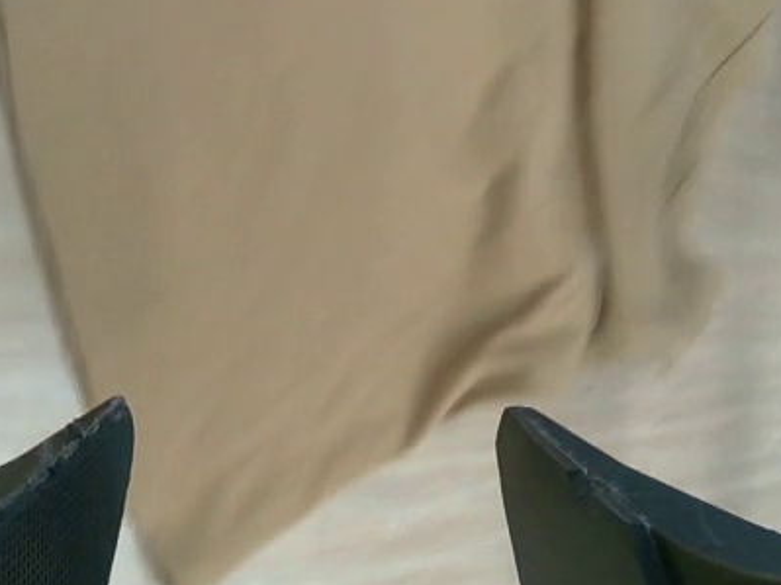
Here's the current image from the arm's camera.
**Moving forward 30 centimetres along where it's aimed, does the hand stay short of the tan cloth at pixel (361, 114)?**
no

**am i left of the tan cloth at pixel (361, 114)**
yes

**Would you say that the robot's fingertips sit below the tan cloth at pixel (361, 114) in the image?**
yes

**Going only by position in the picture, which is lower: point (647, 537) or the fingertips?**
point (647, 537)

